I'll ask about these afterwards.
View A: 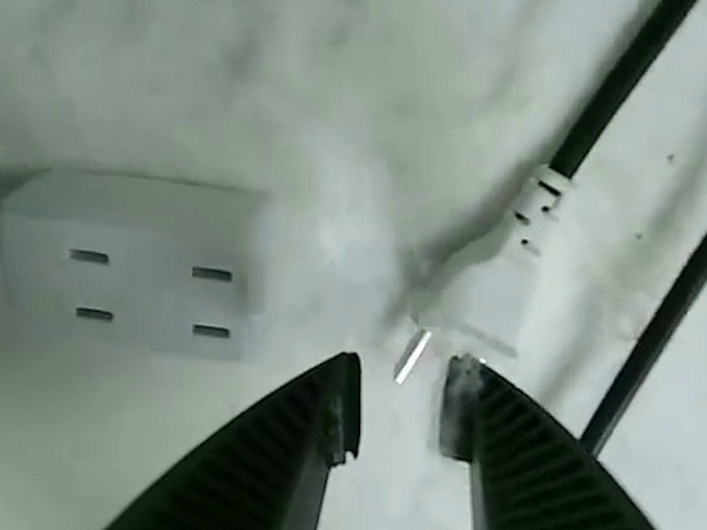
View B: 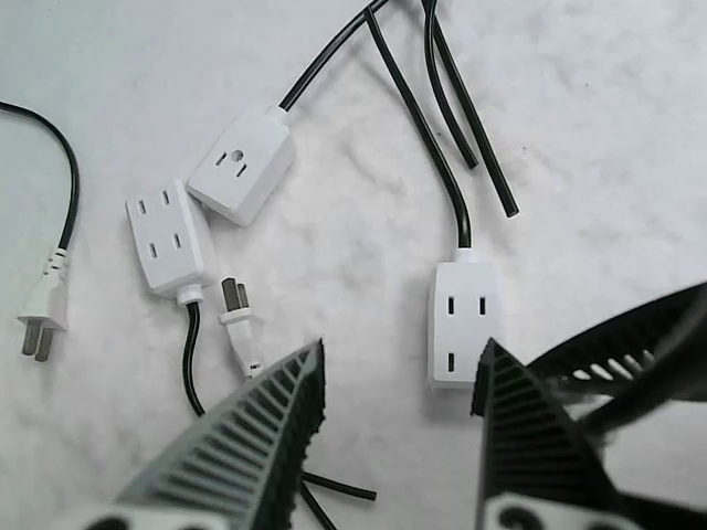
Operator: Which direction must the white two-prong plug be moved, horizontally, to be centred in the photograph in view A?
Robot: left
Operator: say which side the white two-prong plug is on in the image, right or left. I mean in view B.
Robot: left
